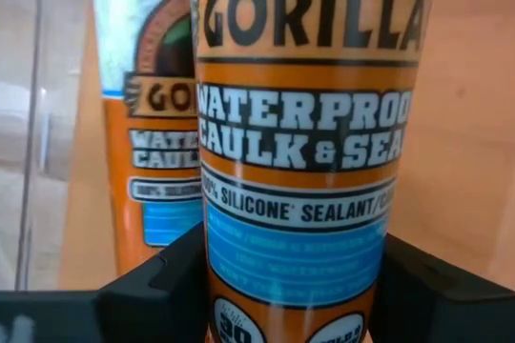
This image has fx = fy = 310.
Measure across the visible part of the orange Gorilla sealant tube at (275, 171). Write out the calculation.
True size: about 4.2 cm
Endpoints: (202, 171), (396, 171)
Size in the image = 396 - 202 = 194 px
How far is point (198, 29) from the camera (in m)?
0.060
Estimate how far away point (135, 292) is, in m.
0.056
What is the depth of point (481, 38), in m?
0.129
